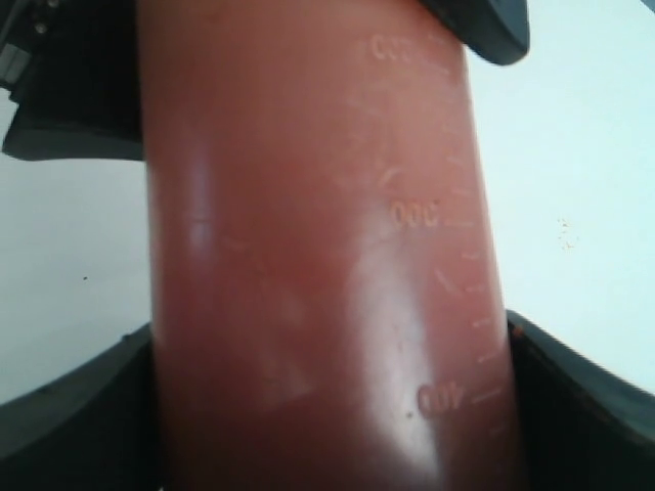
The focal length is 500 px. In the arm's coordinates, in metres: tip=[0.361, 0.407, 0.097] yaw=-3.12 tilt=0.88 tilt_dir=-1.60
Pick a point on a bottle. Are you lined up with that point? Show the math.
Bottle: at (318, 266)
Spot straight below the gripper: (333, 365)
Offset right in the image ≈ -0.008 m
Offset up in the image ≈ 0.000 m
Image right, in the arm's axes = (cos(yaw), sin(yaw)) = (cos(-3.12), sin(-3.12)) = (-1.000, -0.022)
Image up, in the arm's axes = (-sin(yaw), cos(yaw)) = (0.022, -1.000)
Move = offset right · image right + offset up · image up = -0.008 · (-1.000, -0.022) + 0.000 · (0.022, -1.000) = (0.008, 0.000) m
Target = tip + move = (0.361, 0.407) + (0.008, 0.000) = (0.369, 0.407) m
Distance to move = √(0.008² + 0.000²) = 0.008 m
Lined up (within 0.02 m)? 0.008 < 0.02, so yes
